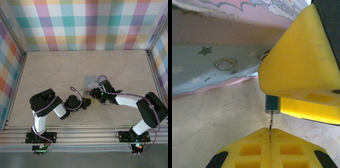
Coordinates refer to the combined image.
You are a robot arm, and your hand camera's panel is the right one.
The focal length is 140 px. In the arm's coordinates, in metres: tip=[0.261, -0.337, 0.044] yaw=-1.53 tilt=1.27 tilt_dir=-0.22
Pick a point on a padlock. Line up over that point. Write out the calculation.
Padlock: at (272, 104)
Where the gripper would land: (270, 136)
Error right in the image ~ -0.007 m
Error up in the image ~ 0.017 m
Image right, in the arm's axes = (cos(yaw), sin(yaw)) = (cos(-1.53), sin(-1.53)) = (0.041, -0.999)
Image up, in the arm's axes = (-sin(yaw), cos(yaw)) = (0.999, 0.041)
Move = error right * image right + error up * image up = -0.007 * (0.041, -0.999) + 0.017 * (0.999, 0.041) = (0.017, 0.008) m
Target = tip + move = (0.261, -0.337) + (0.017, 0.008) = (0.278, -0.329) m
Distance to move = sqrt(0.017**2 + 0.008**2) = 0.019 m
Lined up before moving (within 0.02 m)? 0.019 < 0.02, so yes
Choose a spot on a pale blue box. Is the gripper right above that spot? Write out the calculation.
Pale blue box: at (201, 70)
Where the gripper would land: (270, 136)
Error right in the image ~ -0.055 m
Error up in the image ~ 0.019 m
Image right, in the arm's axes = (cos(yaw), sin(yaw)) = (cos(-1.53), sin(-1.53)) = (0.041, -0.999)
Image up, in the arm's axes = (-sin(yaw), cos(yaw)) = (0.999, 0.041)
Move = error right * image right + error up * image up = -0.055 * (0.041, -0.999) + 0.019 * (0.999, 0.041) = (0.017, 0.056) m
Target = tip + move = (0.261, -0.337) + (0.017, 0.056) = (0.278, -0.281) m
Distance to move = sqrt(0.017**2 + 0.056**2) = 0.059 m
Lined up (within 0.02 m)? 0.059 >= 0.02, so no
